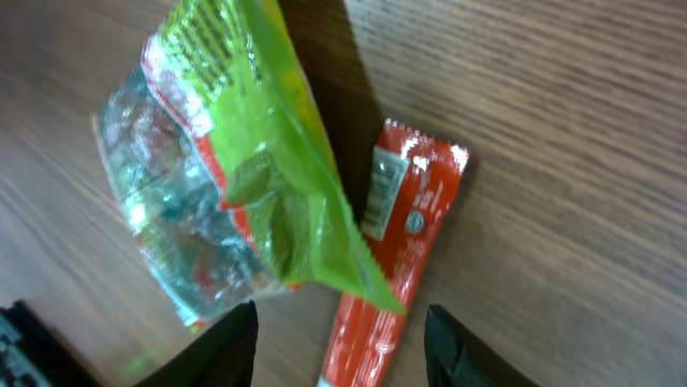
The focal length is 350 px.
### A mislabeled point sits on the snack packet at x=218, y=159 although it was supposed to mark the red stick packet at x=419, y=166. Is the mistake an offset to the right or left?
left

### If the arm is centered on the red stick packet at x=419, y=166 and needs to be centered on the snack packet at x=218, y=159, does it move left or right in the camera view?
left

